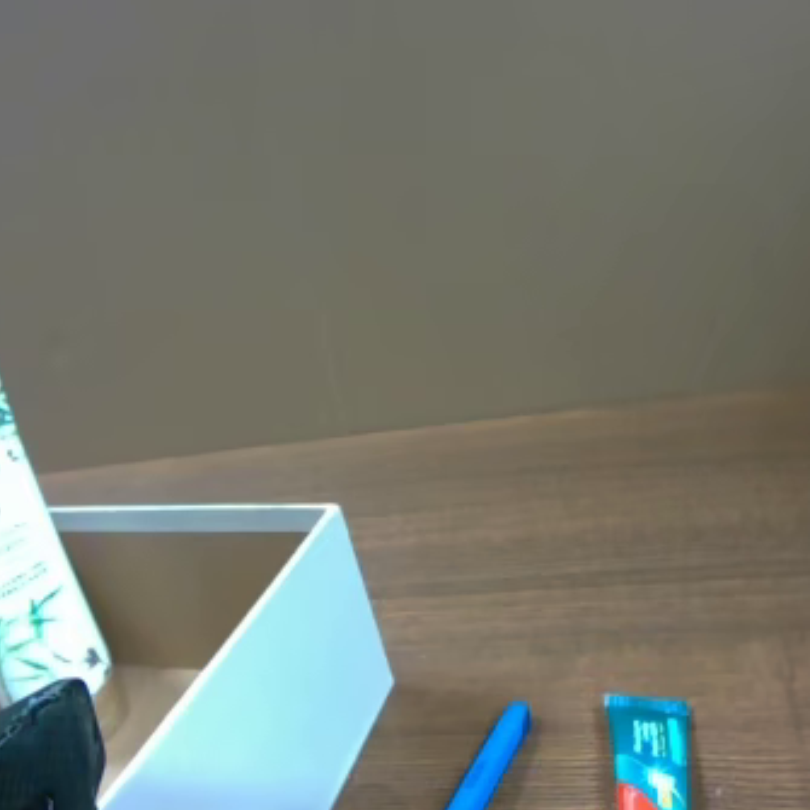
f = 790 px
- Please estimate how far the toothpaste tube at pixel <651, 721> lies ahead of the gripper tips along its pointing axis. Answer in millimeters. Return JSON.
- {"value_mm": 169}
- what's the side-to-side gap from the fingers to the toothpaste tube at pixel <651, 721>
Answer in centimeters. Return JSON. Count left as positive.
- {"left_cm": -6.2}
